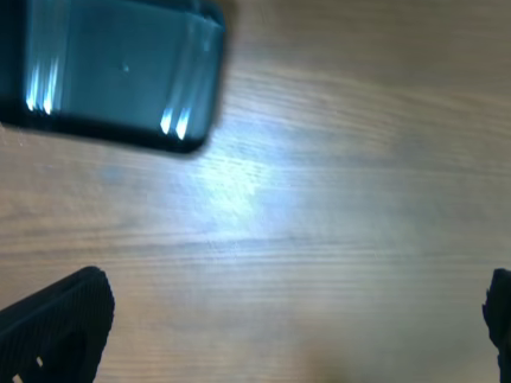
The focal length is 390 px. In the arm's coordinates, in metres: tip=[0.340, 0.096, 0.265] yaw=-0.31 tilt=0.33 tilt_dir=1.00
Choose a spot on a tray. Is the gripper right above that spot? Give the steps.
Tray: pixel (97, 63)
Going straight down, the gripper lands at: (274, 152)
Gap right in the picture: about -0.158 m
Gap up in the picture: about 0.079 m
Picture right, in the arm's axes = (cos(yaw), sin(yaw)) = (cos(-0.31), sin(-0.31)) = (0.952, -0.305)
Picture up, in the arm's axes = (-sin(yaw), cos(yaw)) = (0.305, 0.952)
Move = gap right * picture right + gap up * picture up = -0.158 * (0.952, -0.305) + 0.079 * (0.305, 0.952) = (-0.126, 0.123) m
Target = tip + move = (0.340, 0.096) + (-0.126, 0.123) = (0.214, 0.219) m
Length of the move = sqrt((-0.126)^2 + 0.123^2) = 0.176 m
Lined up (within 0.02 m)? 0.176 >= 0.02, so no
